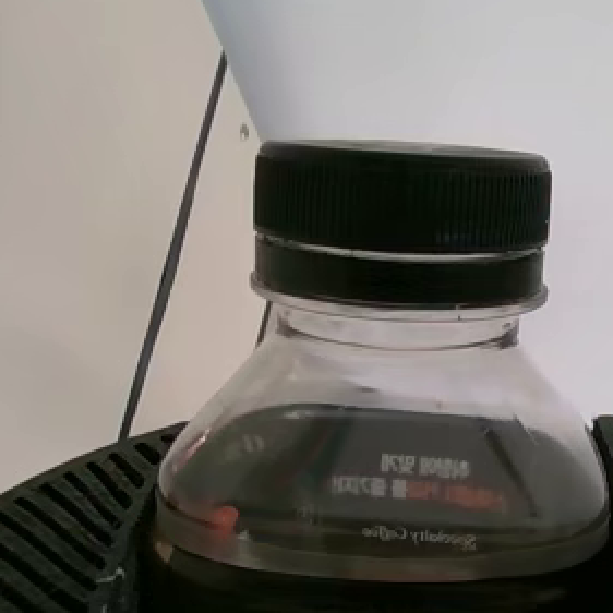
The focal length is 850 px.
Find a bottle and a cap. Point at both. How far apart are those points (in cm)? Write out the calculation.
Bottle: pixel (376, 594), depth ≈ 9.0 cm
Cap: pixel (385, 223), depth ≈ 9.8 cm
Gap across the image ≈ 4.1 cm
Depth gap = 9.8 − 9.0 = 0.8 cm
Distance = √(gap across the image² + depth gap²) = √(4.1² + 0.8²) = 4.2 cm
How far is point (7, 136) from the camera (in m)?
0.431
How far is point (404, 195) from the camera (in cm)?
9.7
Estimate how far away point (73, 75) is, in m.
0.479
